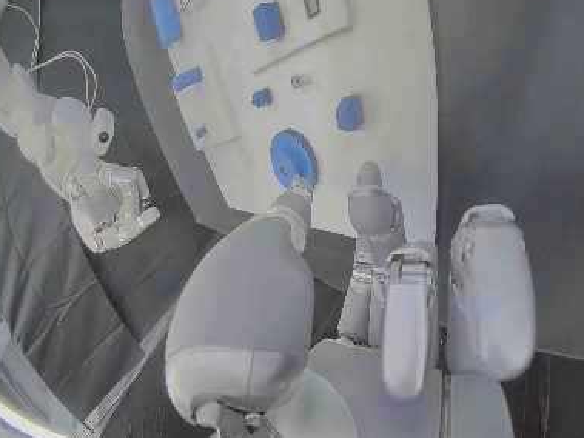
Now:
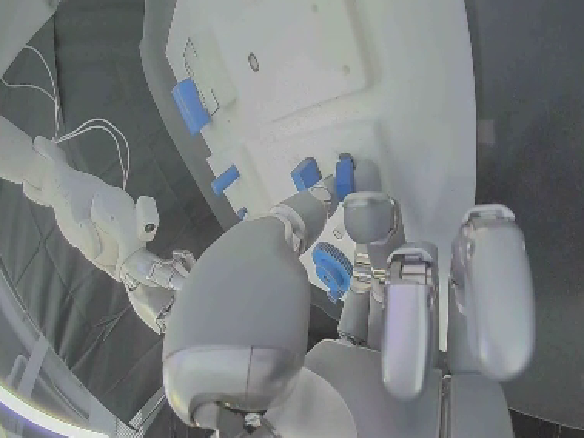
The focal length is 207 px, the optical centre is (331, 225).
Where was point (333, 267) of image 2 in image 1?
[290, 149]
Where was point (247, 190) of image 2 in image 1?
[208, 97]
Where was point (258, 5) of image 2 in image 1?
out of view
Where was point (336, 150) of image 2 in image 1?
out of view
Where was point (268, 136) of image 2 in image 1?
[236, 14]
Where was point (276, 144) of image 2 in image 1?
[242, 17]
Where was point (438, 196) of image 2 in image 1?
out of view
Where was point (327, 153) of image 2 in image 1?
out of view
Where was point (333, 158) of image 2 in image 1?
out of view
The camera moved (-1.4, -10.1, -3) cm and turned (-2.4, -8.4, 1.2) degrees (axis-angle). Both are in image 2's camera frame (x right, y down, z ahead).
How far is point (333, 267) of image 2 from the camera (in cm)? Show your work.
Match in image 1: (290, 149)
Lens distortion: too large to triangulate
Depth by eye ≈ 22.1 cm
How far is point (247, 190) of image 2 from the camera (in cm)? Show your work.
Match in image 1: (208, 97)
Lens distortion: too large to triangulate
Depth by eye ≈ 26.9 cm
